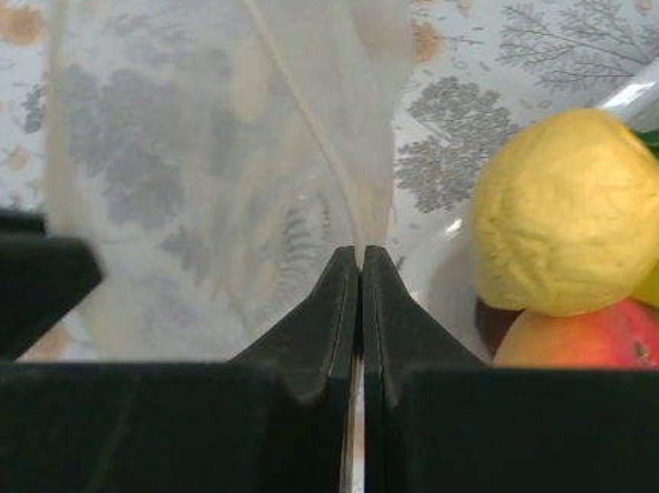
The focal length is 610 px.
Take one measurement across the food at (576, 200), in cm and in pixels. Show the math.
True size ~ 7.5 cm
Endpoints: (576, 109), (576, 314)
Size in the image = 314 - 109 = 205 px
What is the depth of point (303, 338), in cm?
8.8
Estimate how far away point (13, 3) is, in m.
0.43
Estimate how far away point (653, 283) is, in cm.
25.2
